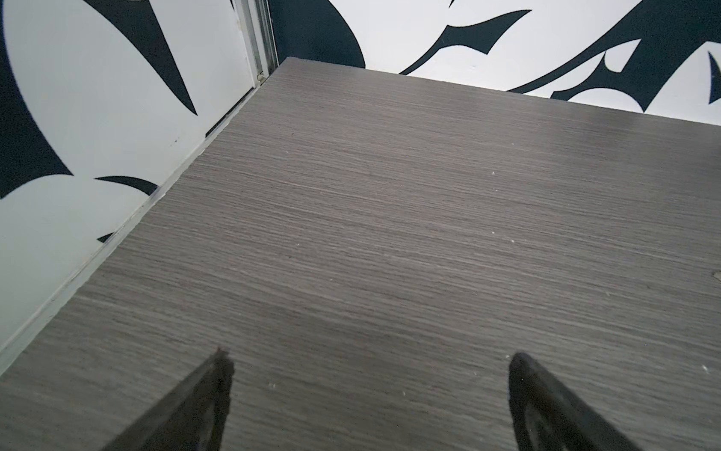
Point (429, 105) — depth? 340mm
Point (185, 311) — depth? 185mm
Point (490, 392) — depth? 161mm
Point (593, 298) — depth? 195mm
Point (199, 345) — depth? 173mm
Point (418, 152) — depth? 287mm
